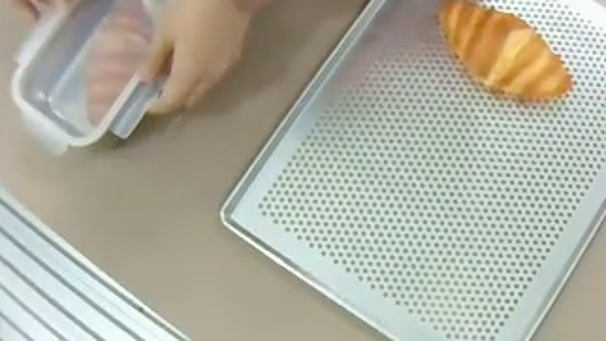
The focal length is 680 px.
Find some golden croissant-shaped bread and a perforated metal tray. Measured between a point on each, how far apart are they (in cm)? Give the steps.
Golden croissant-shaped bread: at (497, 46), depth ~ 61.3 cm
Perforated metal tray: at (433, 202), depth ~ 64.0 cm
Gap across the image ~ 15.6 cm
Depth gap = 64.0 - 61.3 = 2.7 cm
Distance = sqrt(gap across the image**2 + depth gap**2) = sqrt(15.6**2 + 2.7**2) = 15.8 cm
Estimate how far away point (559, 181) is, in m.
0.641
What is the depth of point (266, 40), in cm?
66.8
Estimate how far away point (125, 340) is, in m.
0.765
